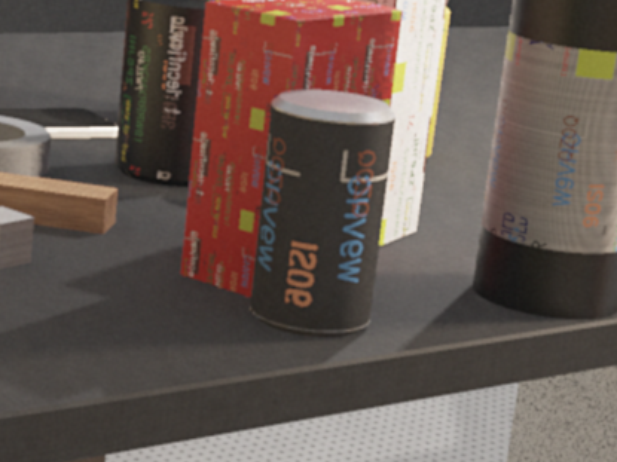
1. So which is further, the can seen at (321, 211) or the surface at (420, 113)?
It would be the surface at (420, 113).
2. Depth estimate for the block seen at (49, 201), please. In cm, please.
It's 110.1 cm away.
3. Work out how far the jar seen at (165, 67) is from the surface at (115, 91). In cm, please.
34.7 cm
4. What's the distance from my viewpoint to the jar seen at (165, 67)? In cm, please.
Approximately 121.3 cm.
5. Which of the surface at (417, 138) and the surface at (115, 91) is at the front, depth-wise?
Closer: the surface at (417, 138)
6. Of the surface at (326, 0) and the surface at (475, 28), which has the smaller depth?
Closer: the surface at (326, 0)
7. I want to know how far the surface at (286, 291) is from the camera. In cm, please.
Maybe 94.4 cm.
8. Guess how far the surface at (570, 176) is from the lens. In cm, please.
Approximately 101.2 cm.
